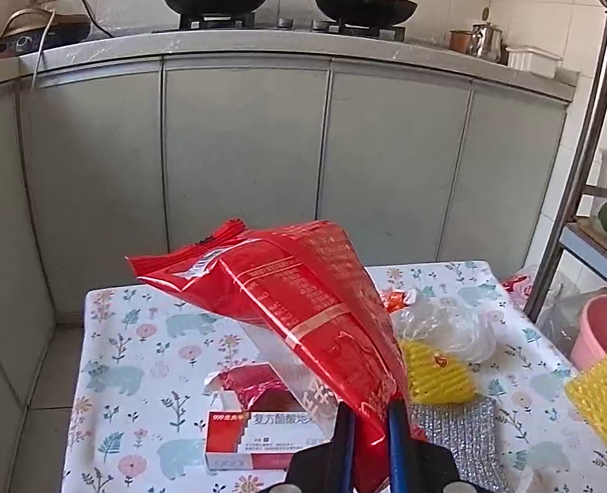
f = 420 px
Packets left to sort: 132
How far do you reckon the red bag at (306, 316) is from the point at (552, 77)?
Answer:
127 centimetres.
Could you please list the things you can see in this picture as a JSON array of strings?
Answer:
["red packet", "gripper", "table with a patterned cover", "red and white box", "clear plastic bag", "yellow foam netting", "silver textured sheet", "cabinet doors", "countertop", "black pans", "metal rack", "pink container"]
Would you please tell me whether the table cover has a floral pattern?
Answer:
Yes, the table cover has flowers on it.
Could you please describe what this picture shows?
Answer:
A gripper is holding a shiny red packet above a table with a patterned cover, in a kitchen with pale cabinets and black pans on the counter behind.
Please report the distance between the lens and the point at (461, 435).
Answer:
30 centimetres.
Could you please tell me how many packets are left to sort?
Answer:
132 packets
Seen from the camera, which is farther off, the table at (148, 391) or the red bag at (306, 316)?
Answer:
The table.
